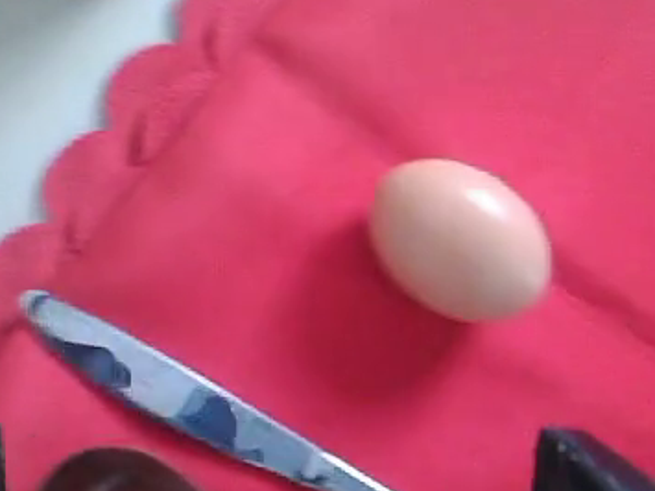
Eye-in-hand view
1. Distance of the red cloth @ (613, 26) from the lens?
Approximately 12 in
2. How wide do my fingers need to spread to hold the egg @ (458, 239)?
Approximately 2 in
